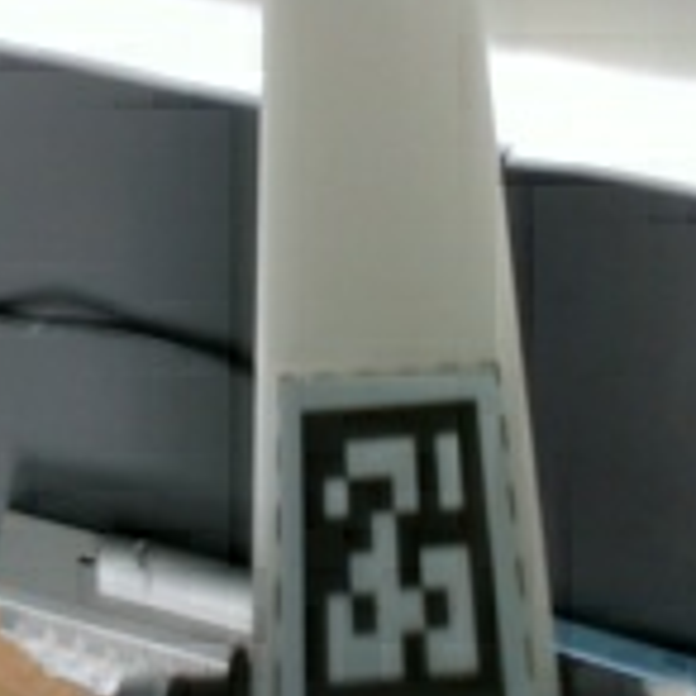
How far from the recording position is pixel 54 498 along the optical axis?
0.45m

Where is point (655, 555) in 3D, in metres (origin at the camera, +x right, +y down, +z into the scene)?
(0.142, 0.054, 0.349)

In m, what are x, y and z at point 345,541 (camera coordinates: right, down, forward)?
(0.000, 0.011, 0.075)

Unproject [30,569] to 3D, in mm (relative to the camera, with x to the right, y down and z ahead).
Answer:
(-194, 76, 465)

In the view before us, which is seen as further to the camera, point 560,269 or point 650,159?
point 560,269

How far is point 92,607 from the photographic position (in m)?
0.46

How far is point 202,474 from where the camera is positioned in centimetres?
39.6

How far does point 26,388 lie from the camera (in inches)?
15.24

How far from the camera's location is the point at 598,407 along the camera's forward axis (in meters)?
0.30

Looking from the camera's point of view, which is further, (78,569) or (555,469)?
(78,569)

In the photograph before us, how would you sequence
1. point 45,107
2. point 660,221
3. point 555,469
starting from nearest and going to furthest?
point 660,221, point 45,107, point 555,469

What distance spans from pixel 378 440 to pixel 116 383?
31.0 centimetres

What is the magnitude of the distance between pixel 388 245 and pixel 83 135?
8.83 inches

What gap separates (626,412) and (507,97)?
0.14 metres

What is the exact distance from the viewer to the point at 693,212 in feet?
0.79

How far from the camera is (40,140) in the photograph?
0.29 m

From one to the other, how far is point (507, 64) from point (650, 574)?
22.7cm

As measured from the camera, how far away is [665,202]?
0.24m

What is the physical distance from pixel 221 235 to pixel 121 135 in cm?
4.2

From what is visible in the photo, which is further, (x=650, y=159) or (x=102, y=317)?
(x=102, y=317)

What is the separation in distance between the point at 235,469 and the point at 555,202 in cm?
19.5

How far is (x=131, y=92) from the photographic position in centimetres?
26.3

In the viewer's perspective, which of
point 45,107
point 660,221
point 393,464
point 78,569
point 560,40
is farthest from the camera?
point 78,569
